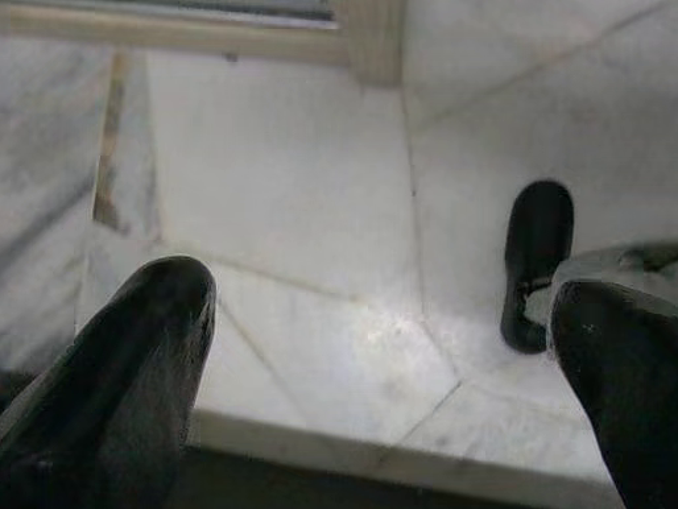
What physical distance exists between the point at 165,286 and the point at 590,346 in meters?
0.07

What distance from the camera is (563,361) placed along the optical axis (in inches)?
3.98

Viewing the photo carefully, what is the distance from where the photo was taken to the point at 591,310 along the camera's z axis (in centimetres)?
9.0

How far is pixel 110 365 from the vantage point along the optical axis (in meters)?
0.07

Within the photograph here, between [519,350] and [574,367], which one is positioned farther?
[519,350]

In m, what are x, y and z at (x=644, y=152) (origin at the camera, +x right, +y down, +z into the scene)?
(0.335, -0.113, 0.582)

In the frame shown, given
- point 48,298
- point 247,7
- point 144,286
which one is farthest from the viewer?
point 48,298

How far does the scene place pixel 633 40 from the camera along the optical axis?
0.58 metres

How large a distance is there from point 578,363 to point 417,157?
546 mm

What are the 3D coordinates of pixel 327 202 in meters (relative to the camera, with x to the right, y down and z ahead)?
(-0.014, -0.062, 0.644)

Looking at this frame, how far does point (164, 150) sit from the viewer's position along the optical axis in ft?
2.20

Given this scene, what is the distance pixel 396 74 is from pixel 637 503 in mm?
580

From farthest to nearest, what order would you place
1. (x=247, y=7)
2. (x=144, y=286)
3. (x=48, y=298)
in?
(x=48, y=298), (x=247, y=7), (x=144, y=286)

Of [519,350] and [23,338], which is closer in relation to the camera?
[519,350]

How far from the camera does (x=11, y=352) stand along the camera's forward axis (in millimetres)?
713

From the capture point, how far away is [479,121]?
607mm

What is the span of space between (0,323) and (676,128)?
0.85 metres

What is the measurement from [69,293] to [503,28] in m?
0.62

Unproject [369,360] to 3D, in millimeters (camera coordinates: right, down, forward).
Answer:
(36, 127, 644)

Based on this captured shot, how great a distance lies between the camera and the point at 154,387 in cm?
7.3

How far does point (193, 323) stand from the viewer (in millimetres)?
89

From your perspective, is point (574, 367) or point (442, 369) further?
point (442, 369)

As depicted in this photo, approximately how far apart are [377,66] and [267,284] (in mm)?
284
